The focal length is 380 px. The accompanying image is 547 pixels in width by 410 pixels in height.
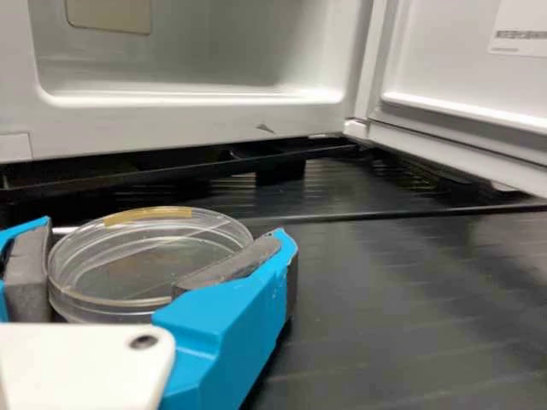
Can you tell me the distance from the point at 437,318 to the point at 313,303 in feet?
0.195

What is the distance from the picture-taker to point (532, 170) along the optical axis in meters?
0.253

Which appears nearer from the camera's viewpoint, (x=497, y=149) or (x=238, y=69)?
(x=497, y=149)

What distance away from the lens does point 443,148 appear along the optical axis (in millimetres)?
311

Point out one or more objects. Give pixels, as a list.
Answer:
- clear petri dish (138, 255)

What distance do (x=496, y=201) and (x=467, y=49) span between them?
0.137m

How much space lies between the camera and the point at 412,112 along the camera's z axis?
32.8 cm

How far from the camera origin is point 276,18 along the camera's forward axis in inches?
17.41

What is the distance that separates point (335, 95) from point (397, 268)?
0.721 ft

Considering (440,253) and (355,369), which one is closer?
(355,369)

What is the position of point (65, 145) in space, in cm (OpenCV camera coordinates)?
(-12.1, -3.3, 22.9)

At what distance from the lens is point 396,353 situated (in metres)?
0.163

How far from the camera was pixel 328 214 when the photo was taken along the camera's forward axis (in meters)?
0.295

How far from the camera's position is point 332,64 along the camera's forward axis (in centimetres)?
38.8

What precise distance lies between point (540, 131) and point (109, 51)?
0.475 metres

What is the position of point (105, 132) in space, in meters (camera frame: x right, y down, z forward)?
(-0.103, -0.043, 0.242)

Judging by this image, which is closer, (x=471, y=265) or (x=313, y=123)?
(x=471, y=265)

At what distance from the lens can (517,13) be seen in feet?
0.803
